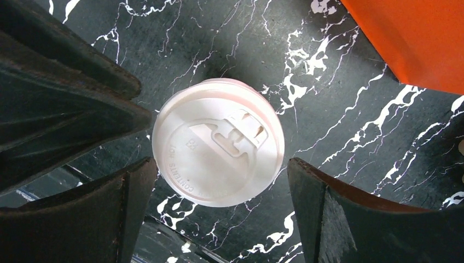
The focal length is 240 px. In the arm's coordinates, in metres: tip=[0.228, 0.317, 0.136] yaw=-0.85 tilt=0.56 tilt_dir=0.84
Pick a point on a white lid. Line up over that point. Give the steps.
White lid: at (218, 143)
Going straight down, the gripper lands at: (220, 160)
Offset right in the image ≈ -0.001 m
Offset up in the image ≈ 0.012 m
Image right, in the arm's axes = (cos(yaw), sin(yaw)) = (cos(-0.85), sin(-0.85)) = (0.660, -0.751)
Image up, in the arm's axes = (-sin(yaw), cos(yaw)) = (0.751, 0.660)
Move = offset right × image right + offset up × image up = -0.001 × (0.660, -0.751) + 0.012 × (0.751, 0.660) = (0.008, 0.009) m
Target = tip + move = (0.228, 0.317) + (0.008, 0.009) = (0.236, 0.326) m
Length of the move = √(0.008² + 0.009²) = 0.012 m
Lined up before the move (within 0.02 m)? 0.012 < 0.02, so yes
